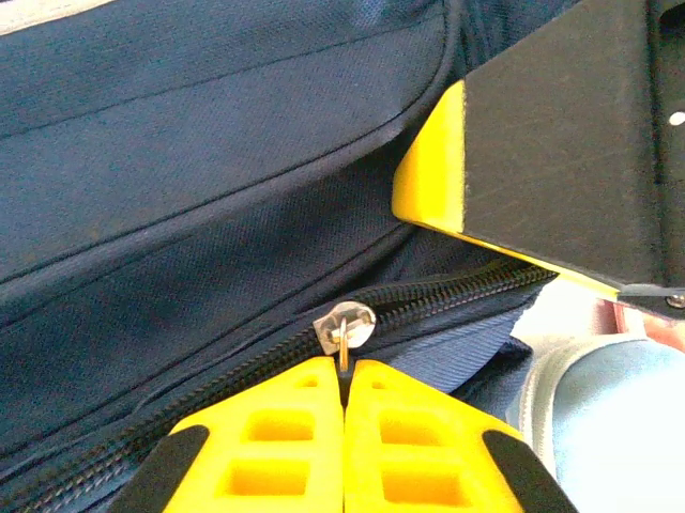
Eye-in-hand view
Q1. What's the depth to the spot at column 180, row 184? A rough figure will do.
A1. 121 mm

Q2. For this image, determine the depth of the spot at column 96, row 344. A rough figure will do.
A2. 120 mm

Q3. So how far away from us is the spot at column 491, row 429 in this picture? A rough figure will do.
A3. 64 mm

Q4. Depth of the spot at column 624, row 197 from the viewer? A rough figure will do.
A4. 71 mm

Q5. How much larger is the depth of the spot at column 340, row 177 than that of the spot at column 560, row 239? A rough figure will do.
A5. 62 mm

